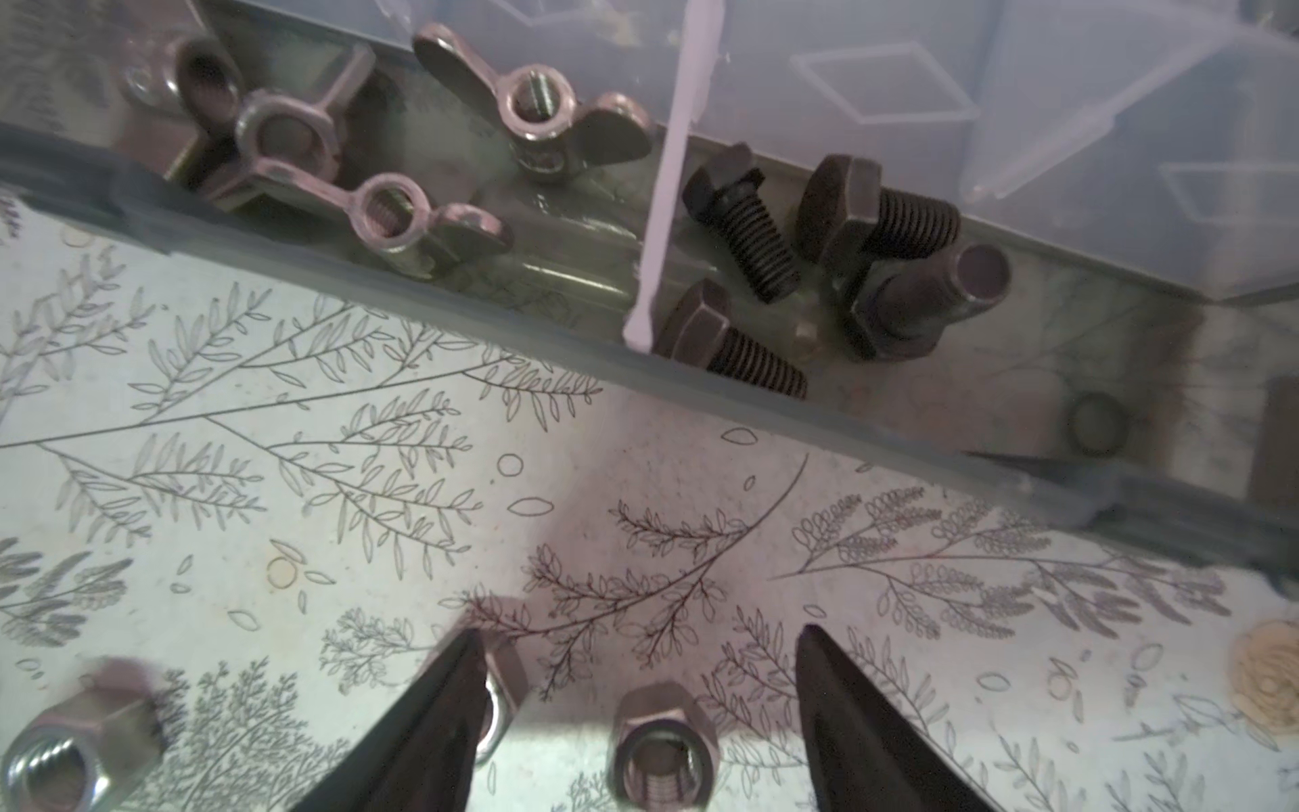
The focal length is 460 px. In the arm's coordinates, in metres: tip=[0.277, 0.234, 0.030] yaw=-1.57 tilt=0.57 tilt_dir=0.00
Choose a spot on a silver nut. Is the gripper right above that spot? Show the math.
Silver nut: pixel (665, 746)
Where the gripper would land: (644, 622)
Gap right in the image ≈ 0.005 m
Gap up in the image ≈ -0.028 m
Image right, in the arm's axes = (cos(yaw), sin(yaw)) = (cos(-1.57), sin(-1.57)) = (0.001, -1.000)
Image up, in the arm's axes = (-sin(yaw), cos(yaw)) = (1.000, 0.001)
Move = gap right × image right + gap up × image up = 0.005 × (0.001, -1.000) + (-0.028) × (1.000, 0.001) = (-0.028, -0.005) m
New position = tip + move = (0.277, 0.234) + (-0.028, -0.005) = (0.249, 0.229) m
Length of the move = √((-0.028)² + (-0.005)²) = 0.028 m
Lined up (within 0.02 m)? 0.028 ≥ 0.02, so no
